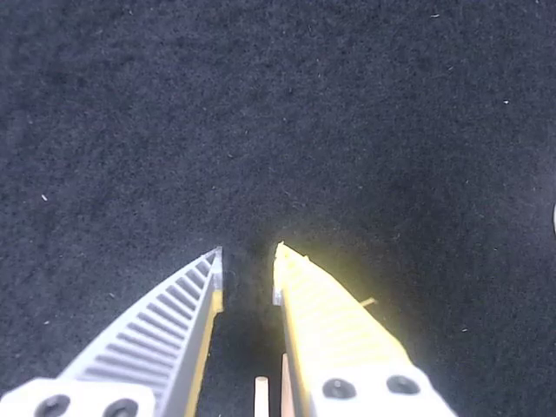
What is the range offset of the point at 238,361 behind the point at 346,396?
Roughly 7.1 cm.
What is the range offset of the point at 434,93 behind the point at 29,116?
Roughly 2.5 cm.
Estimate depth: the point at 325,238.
Roughly 15.1 cm.
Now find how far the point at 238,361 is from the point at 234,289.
Roughly 2.6 cm.
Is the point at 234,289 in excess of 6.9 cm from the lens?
Yes.
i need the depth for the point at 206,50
Roughly 14.7 cm.
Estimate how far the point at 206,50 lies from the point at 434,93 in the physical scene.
Roughly 9.3 cm.
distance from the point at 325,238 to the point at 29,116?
Roughly 11.4 cm.
